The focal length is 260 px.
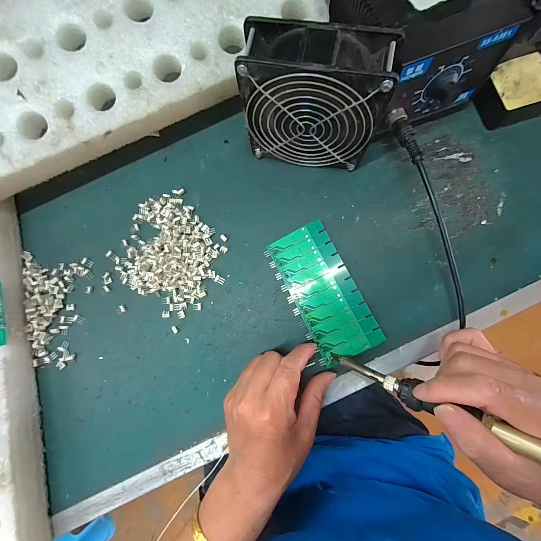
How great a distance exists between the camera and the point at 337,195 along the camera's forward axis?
0.959 ft

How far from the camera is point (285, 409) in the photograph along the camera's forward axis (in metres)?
0.204

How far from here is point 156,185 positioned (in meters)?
0.304

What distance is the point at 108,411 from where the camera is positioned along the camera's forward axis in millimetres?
272

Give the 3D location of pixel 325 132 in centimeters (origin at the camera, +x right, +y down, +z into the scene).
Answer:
(5.0, -12.7, 24.0)

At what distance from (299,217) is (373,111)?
0.119m

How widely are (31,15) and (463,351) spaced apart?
1.573ft

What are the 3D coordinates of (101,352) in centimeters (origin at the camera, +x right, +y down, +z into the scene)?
(-18.1, 8.8, 28.0)

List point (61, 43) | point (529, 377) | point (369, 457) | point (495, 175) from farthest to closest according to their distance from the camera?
1. point (369, 457)
2. point (495, 175)
3. point (61, 43)
4. point (529, 377)

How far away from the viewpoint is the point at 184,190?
30.3cm

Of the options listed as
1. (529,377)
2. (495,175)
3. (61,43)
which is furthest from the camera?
(495,175)

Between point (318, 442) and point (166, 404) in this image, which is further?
point (318, 442)

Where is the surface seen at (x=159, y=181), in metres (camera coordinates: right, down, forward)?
(-0.129, -0.104, 0.305)

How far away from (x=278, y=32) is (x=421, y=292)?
10.41 inches

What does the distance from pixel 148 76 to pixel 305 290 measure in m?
0.261

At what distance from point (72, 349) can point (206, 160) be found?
0.259m

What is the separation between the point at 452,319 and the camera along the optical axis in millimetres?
262

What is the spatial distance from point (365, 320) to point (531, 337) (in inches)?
47.12

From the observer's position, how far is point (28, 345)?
0.903 feet

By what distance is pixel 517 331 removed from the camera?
1030mm

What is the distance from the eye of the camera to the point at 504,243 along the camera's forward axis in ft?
0.892

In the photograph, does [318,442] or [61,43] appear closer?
[61,43]

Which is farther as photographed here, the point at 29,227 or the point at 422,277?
the point at 29,227
